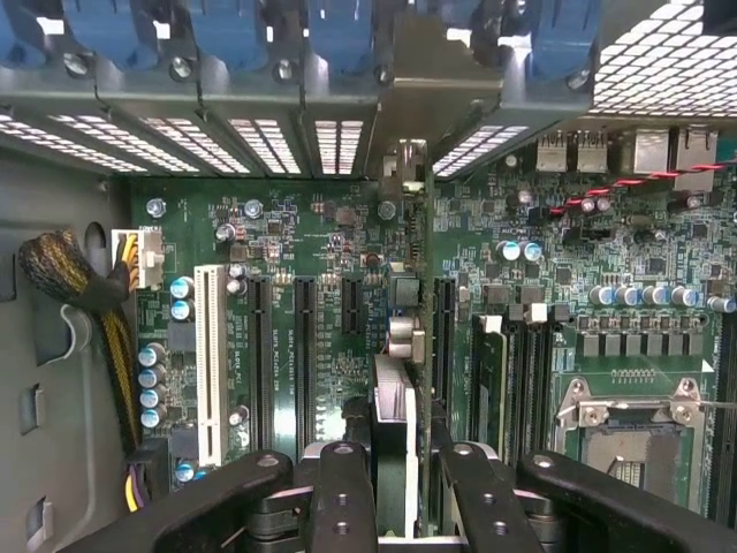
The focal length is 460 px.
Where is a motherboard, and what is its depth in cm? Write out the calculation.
Location: (577, 313)
Opposite edges: (137, 309), (720, 338)
Size in the image = sqrt((720 - 137)^2 + (338 - 309)^2) = 584 px
True size: about 27.3 cm
Distance from the camera = focal length * true size / size in the image = 460 * 27.3 / 584 = 21.5 cm
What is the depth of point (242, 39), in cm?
8.0
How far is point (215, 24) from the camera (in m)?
0.076
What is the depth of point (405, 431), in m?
0.119
